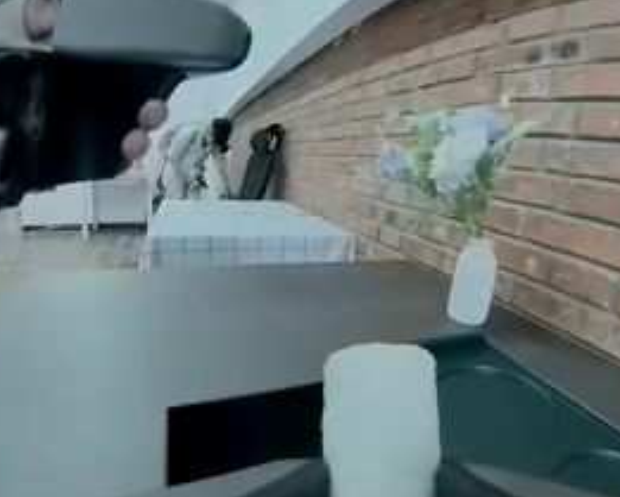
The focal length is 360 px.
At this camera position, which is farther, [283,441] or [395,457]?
[283,441]

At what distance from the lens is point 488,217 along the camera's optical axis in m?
0.606

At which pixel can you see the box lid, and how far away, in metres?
[618,464], 0.125 metres

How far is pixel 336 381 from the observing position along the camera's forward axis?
11.1cm

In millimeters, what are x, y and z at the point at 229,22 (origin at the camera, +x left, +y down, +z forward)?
(34, -89, 134)

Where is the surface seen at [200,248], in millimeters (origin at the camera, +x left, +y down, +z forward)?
(291, -2, 964)

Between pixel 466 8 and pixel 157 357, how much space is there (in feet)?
2.743

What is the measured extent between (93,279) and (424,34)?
877 millimetres

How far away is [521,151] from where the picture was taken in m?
0.533

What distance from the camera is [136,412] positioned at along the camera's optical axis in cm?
27.8

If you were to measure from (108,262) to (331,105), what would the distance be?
2.761m

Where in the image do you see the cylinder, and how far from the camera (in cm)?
(381, 483), 9.3 cm

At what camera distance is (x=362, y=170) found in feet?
3.582

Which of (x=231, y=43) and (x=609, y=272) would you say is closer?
(x=231, y=43)

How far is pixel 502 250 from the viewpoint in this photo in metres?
0.570

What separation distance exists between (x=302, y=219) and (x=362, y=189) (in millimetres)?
307

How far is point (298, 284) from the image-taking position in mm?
617

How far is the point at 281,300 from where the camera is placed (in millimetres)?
539

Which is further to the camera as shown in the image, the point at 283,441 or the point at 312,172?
the point at 312,172
